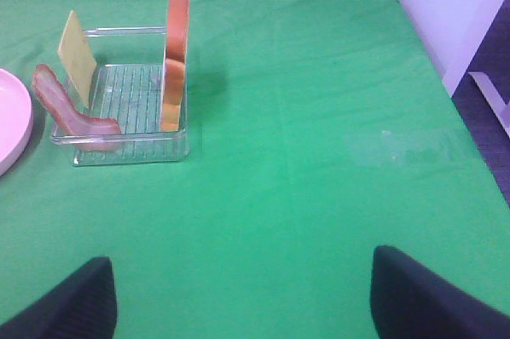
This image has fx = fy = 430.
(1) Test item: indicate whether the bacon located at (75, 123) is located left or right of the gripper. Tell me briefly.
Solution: Hmm, left.
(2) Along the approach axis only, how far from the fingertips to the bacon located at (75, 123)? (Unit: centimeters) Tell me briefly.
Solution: Approximately 33.6 cm.
